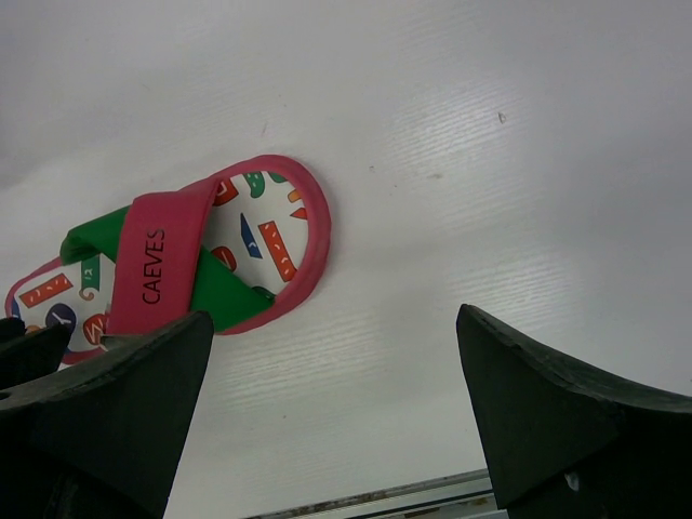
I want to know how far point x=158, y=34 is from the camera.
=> 302 millimeters.
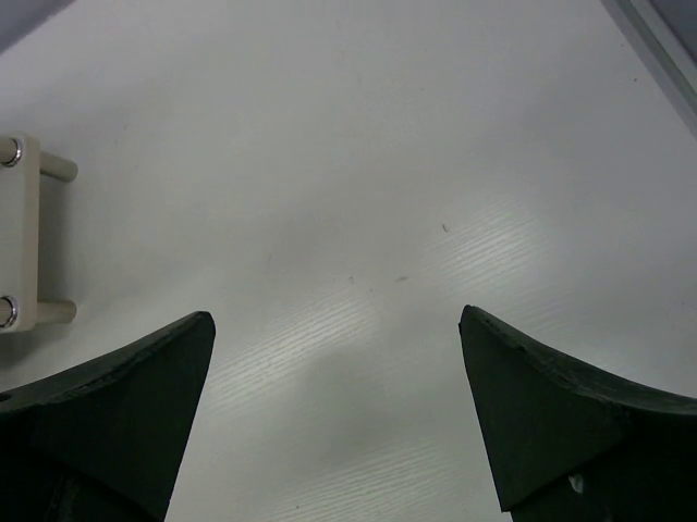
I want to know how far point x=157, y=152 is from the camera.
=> 452 millimeters.
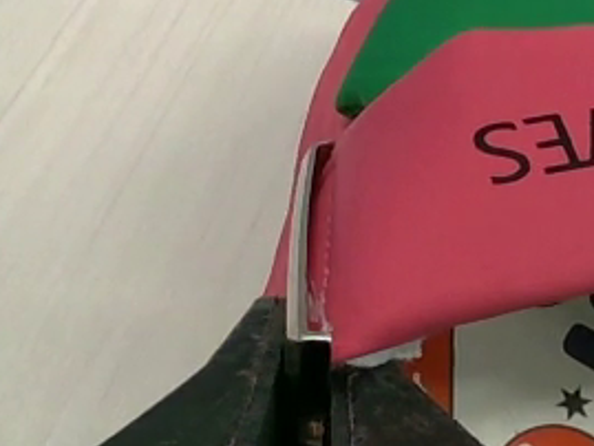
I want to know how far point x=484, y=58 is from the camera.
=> 130 millimeters.
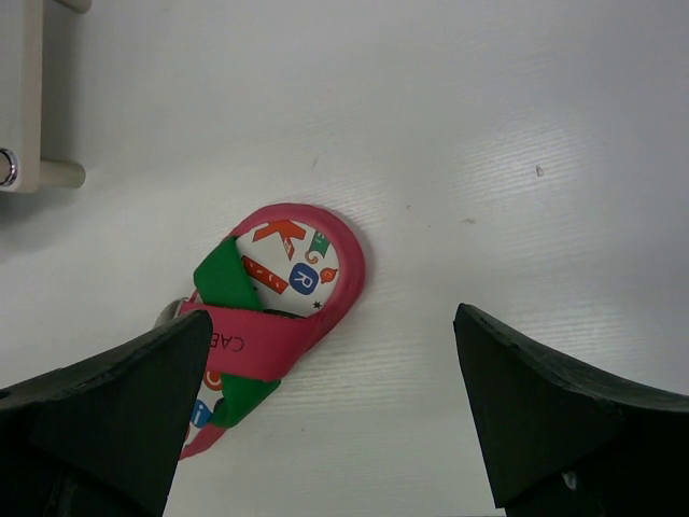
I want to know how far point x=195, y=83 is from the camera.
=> 356 millimeters.
